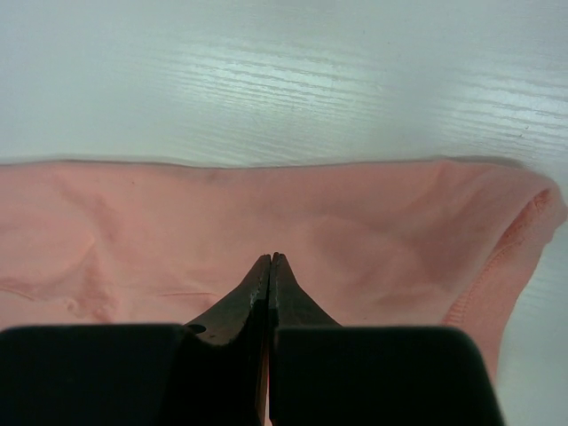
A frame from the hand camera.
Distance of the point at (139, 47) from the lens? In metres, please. Looks like 0.189 m.
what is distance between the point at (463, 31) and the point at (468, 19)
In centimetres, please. About 0.4 cm, straight-line.
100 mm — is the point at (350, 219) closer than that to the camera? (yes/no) no
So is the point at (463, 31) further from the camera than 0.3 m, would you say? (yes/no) no
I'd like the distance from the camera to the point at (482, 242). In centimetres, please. The camera is 15.9 cm from the point at (482, 242).
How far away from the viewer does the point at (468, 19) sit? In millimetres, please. Estimated at 137 mm.
